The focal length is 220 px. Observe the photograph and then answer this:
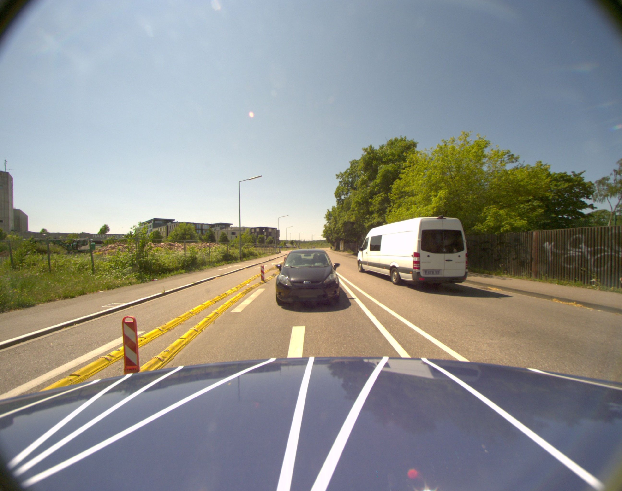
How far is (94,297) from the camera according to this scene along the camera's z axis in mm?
7354

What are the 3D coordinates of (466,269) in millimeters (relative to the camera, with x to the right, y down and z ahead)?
(4555, 646, 6454)

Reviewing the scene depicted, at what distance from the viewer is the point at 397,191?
2019cm

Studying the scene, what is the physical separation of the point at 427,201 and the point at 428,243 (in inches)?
299

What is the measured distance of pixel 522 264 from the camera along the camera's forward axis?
9.64 m

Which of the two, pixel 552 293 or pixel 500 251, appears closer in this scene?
pixel 552 293

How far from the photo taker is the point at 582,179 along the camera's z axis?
1672 inches

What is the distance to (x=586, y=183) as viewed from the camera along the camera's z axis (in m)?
40.6

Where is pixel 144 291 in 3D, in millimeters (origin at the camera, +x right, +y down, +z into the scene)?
(-6323, 1658, 8228)

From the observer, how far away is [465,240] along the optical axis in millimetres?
6532

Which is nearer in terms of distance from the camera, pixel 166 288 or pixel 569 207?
pixel 166 288

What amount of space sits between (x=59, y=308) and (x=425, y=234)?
1087 centimetres

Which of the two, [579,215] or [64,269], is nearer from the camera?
[64,269]

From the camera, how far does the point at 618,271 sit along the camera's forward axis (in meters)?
6.76

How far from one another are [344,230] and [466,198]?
20068mm

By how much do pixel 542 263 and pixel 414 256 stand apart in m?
6.01

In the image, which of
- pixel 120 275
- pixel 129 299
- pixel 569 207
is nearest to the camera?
pixel 129 299

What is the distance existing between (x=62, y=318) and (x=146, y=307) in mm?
1648

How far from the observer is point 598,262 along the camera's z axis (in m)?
7.20

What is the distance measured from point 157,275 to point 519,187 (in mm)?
20165

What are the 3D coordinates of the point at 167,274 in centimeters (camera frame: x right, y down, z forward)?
(-786, 143, 1190)

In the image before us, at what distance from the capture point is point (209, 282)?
419 inches

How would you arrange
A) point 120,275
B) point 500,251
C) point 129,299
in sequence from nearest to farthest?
point 129,299, point 120,275, point 500,251
